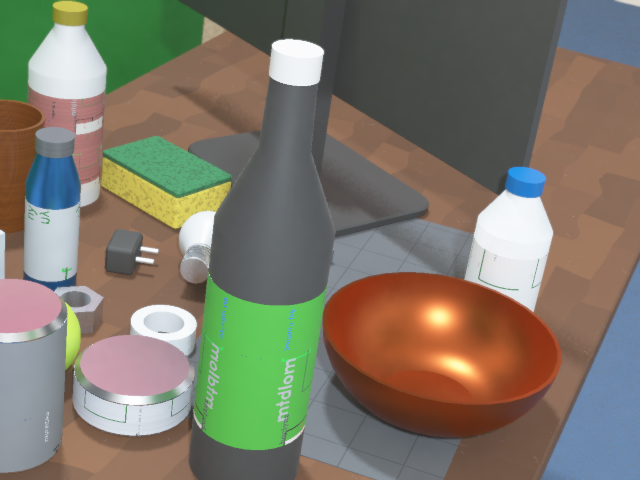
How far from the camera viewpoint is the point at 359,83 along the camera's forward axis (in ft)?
3.819

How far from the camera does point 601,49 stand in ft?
15.296

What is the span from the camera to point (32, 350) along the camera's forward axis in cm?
77.3

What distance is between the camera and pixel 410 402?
851mm

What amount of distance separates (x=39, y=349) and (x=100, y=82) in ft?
1.311

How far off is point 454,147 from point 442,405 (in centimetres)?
30.3

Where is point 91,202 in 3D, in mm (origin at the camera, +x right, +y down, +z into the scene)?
(-215, -35, 1168)

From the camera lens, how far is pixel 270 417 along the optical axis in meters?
0.797

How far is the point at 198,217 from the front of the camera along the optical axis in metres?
1.067

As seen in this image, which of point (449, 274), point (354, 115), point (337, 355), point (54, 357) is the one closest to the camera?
point (54, 357)

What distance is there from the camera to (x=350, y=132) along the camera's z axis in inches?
55.21

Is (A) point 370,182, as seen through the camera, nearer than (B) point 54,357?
No

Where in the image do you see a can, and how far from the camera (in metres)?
(133, 385), 0.860 metres

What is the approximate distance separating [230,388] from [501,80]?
0.381 meters

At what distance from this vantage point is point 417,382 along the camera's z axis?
3.170 feet

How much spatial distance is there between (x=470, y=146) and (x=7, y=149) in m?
0.392

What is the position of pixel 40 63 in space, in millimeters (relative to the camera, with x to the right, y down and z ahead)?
(-247, -156, 1098)

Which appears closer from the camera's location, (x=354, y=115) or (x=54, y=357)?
(x=54, y=357)
